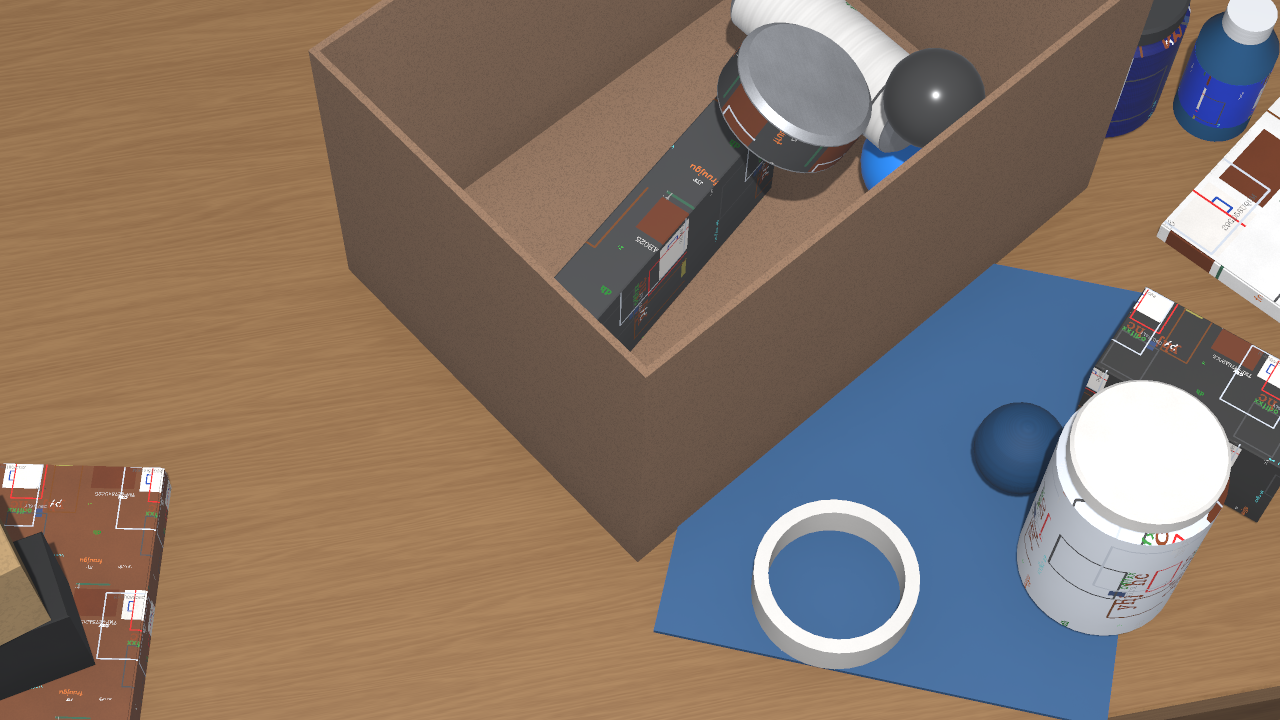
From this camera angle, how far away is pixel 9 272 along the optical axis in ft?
4.417

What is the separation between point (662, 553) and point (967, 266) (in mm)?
253

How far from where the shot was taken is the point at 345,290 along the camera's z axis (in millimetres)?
1345

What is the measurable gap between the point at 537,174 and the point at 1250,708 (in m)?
1.167

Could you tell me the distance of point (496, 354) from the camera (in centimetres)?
122.8

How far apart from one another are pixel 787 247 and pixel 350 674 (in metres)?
0.373

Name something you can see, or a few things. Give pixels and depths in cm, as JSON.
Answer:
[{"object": "box", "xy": [667, 228], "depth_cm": 126.6}]

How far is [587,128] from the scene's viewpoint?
4.597 ft

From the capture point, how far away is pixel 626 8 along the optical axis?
1.366m

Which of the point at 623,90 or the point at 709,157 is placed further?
the point at 623,90

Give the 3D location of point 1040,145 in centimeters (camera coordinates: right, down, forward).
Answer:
(22.7, -12.1, 126.1)

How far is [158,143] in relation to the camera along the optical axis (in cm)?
139.3

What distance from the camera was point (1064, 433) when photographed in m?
1.158

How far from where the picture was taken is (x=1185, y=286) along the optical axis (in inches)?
53.43

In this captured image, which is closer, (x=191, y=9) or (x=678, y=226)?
(x=678, y=226)

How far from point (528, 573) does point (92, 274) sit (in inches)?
13.02

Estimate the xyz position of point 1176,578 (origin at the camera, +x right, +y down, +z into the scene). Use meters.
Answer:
(0.287, 0.117, 1.193)

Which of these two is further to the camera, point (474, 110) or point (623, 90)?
point (623, 90)
